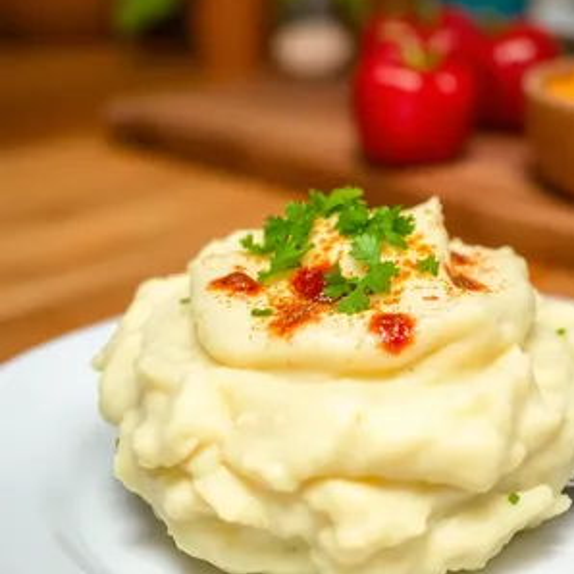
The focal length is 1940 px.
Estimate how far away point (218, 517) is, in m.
0.810
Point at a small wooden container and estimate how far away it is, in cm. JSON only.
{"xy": [232, 20], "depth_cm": 163.5}
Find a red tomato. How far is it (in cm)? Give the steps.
Location: (413, 108)
Edge pixels: (355, 108), (474, 108)
Span in the image = 474 − 355 = 119 px
Physical span ≈ 7.6 cm
Distance from the camera = focal length × physical span ÷ span in the image = 1940 × 7.6 ÷ 119 = 123.9 cm
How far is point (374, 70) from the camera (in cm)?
125.5
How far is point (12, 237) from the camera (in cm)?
116.7
